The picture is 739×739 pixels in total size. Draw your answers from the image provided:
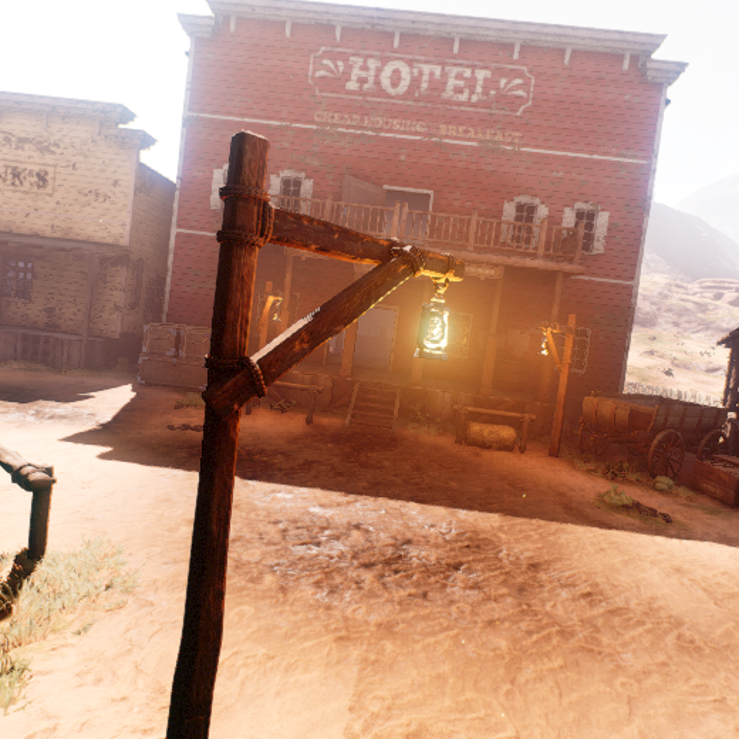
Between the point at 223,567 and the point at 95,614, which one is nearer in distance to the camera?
the point at 223,567

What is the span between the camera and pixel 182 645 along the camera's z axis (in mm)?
2557

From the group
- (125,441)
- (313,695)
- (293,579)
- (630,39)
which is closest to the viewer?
(313,695)

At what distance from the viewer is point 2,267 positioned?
14789mm

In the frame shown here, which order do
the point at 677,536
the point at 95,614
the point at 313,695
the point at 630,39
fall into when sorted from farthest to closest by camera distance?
1. the point at 630,39
2. the point at 677,536
3. the point at 95,614
4. the point at 313,695

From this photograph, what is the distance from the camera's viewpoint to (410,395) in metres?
13.0

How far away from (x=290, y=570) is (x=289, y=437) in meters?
5.19

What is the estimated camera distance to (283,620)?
13.0 ft

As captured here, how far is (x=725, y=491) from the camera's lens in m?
8.45

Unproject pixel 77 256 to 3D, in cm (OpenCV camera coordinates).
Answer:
(-869, -340, 1389)

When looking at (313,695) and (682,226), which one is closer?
(313,695)

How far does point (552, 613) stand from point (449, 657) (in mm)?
1339

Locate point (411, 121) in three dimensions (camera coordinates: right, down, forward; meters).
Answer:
(1.44, -8.41, 14.97)

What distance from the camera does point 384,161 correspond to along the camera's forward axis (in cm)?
1517

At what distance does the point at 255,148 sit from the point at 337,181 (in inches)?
560

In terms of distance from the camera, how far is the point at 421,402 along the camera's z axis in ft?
42.9

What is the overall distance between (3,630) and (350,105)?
52.5ft

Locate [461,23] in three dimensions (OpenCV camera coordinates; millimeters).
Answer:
(3016, -11329, 14245)

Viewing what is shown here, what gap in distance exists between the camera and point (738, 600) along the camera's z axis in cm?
501

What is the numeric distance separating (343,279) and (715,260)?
7776cm

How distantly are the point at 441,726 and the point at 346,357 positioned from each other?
410 inches

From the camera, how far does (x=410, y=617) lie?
13.7ft

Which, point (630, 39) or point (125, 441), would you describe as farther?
point (630, 39)
